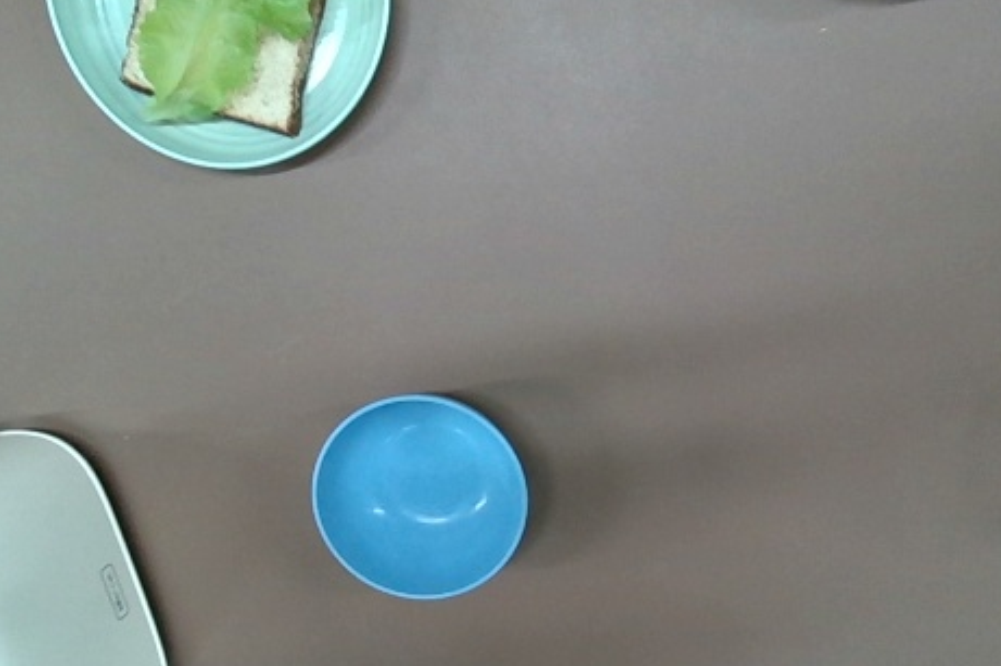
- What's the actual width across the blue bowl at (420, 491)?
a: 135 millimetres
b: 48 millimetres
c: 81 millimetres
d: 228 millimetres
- a: 135 millimetres
